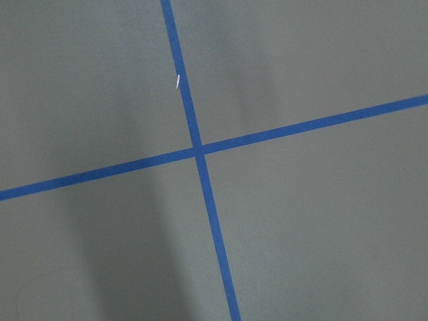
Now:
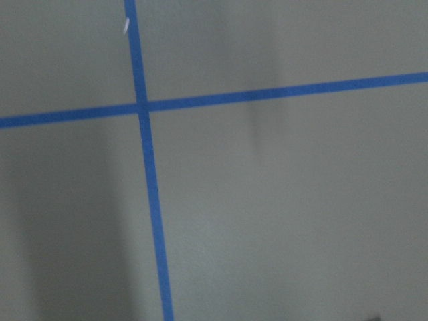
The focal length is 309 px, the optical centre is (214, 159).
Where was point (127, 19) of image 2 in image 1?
[177, 74]
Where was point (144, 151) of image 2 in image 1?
[204, 189]
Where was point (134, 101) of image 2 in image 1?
[191, 146]
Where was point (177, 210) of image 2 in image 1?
[238, 240]
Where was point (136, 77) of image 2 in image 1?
[190, 125]
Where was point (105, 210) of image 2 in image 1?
[175, 246]
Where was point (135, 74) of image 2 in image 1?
[189, 122]
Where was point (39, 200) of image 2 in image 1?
[117, 242]
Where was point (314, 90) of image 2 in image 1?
[353, 116]
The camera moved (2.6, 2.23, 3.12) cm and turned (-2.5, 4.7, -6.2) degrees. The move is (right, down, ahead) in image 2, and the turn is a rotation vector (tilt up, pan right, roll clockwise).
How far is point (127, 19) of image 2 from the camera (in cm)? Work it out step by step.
Same point in image 1: (177, 74)
Lens distortion: small
Corrected for the turn = (177, 74) rotated by (2.5, -4.7, 6.2) degrees = (161, 53)
Disparity in x = 161 - 127 = 34 px
Pixels from centre = 161 - 214 = -53 px
Depth = (focal length × move right - pixels from centre × move ahead) / disparity = (309 × 2.6 - (-53) × 3.12) / 34 = (803.4 - (-165.36)) / 34 = 968.76 / 34 = 28.5 cm
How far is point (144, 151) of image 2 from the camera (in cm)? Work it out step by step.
Same point in image 1: (204, 189)
Lens distortion: small
Corrected for the turn = (204, 189) rotated by (2.5, -4.7, 6.2) degrees = (176, 173)
Disparity in x = 176 - 144 = 32 px
Pixels from centre = 176 - 214 = -38 px
Depth = (focal length × move right - pixels from centre × move ahead) / disparity = (309 × 2.6 - (-38) × 3.12) / 32 = (803.4 - (-118.56)) / 32 = 921.96 / 32 = 28.8 cm
